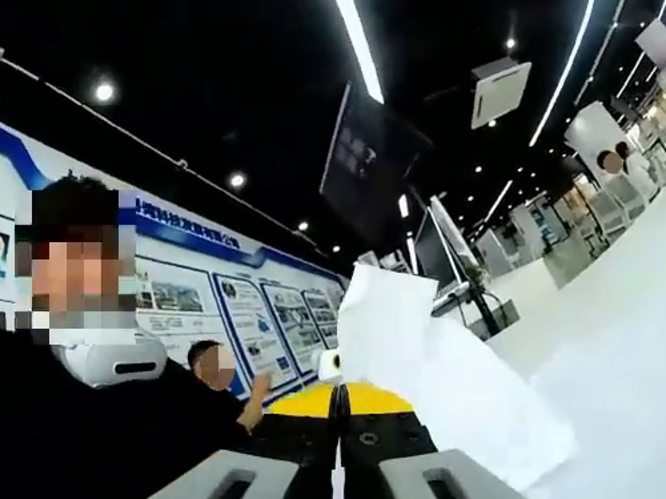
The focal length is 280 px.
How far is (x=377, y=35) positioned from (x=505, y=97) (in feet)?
6.241

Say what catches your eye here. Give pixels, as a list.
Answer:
- papers (410, 334)

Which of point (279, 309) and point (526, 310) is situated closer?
point (526, 310)

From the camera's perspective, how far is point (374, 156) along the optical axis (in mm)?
903

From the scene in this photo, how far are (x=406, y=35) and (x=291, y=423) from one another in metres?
2.889

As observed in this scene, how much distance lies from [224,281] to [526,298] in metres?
2.456

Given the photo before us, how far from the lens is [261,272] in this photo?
10.364 feet

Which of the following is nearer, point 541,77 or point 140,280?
point 140,280

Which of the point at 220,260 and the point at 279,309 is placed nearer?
the point at 220,260

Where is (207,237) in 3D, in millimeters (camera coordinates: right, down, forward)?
(-1190, -119, 2464)

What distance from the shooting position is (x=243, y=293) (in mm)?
2540

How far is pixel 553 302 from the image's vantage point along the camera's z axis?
0.466 m

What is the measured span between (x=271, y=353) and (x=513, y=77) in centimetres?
400.7

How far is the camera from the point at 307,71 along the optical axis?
2.102 meters

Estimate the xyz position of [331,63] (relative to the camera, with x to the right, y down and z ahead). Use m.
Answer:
(-0.025, -1.663, 2.097)

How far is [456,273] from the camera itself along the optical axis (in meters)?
0.710

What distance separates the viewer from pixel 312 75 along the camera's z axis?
2160mm

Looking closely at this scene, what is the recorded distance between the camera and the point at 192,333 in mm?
1649
